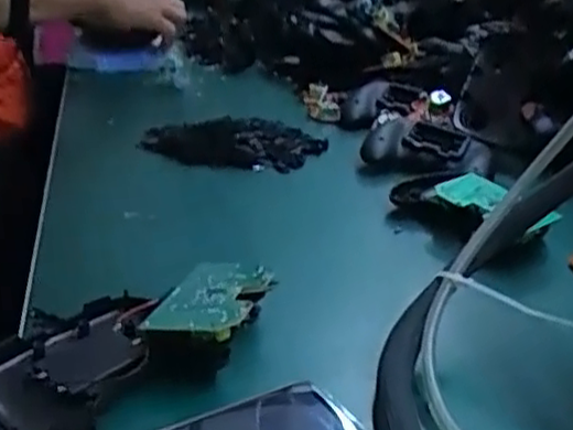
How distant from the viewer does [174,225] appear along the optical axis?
89.1 centimetres

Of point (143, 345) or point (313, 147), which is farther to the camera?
point (313, 147)

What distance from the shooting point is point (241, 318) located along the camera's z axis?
0.430 m

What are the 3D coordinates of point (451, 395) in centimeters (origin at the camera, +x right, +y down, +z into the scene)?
(10.3, 11.3, 48.6)

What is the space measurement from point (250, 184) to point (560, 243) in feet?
1.026

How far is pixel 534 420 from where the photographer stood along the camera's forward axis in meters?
0.505

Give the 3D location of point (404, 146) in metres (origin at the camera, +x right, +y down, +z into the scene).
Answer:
(0.114, -0.066, 0.748)

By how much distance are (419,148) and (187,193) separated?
24.8 centimetres

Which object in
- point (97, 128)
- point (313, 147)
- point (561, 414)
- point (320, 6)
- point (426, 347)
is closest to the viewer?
point (426, 347)

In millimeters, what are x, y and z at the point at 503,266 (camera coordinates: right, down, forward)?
(162, 38, 577)

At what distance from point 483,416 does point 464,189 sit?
20.6cm

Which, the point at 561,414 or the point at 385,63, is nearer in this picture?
the point at 561,414

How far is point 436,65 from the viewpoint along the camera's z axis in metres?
0.954

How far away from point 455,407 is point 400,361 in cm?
7.1

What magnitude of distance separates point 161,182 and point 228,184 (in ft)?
0.258

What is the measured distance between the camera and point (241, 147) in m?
0.762

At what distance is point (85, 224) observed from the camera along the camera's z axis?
3.205 feet

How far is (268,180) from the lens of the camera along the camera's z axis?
77.8 cm

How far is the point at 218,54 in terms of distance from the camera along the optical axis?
3.632 ft

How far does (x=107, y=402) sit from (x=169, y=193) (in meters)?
0.442

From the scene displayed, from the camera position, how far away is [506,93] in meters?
0.785

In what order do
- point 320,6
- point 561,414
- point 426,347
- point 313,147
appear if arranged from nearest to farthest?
point 426,347, point 561,414, point 313,147, point 320,6
